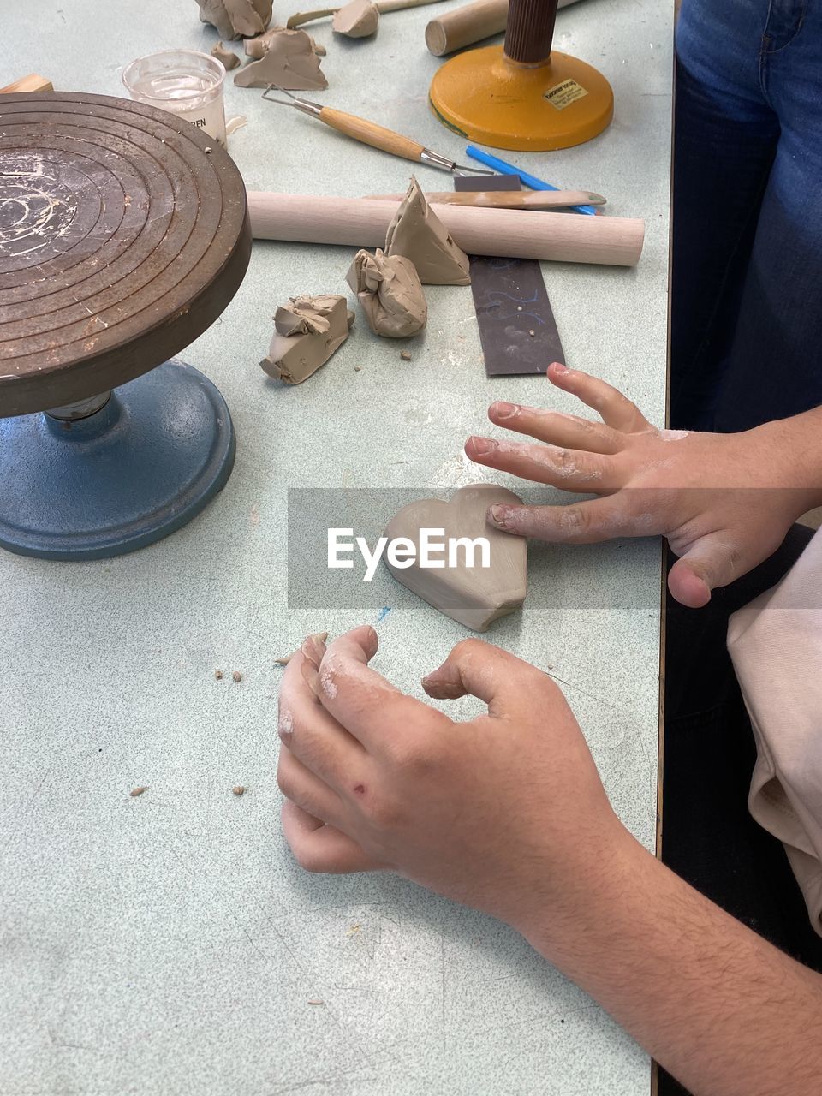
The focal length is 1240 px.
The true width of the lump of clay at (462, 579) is 0.085 metres.
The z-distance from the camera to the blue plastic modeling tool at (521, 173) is 1.006 metres.
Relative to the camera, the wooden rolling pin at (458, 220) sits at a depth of 0.928 metres.
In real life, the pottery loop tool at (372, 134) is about 0.200 metres long.
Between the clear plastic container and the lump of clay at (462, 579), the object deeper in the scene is the clear plastic container.
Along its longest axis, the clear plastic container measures 0.085 metres.
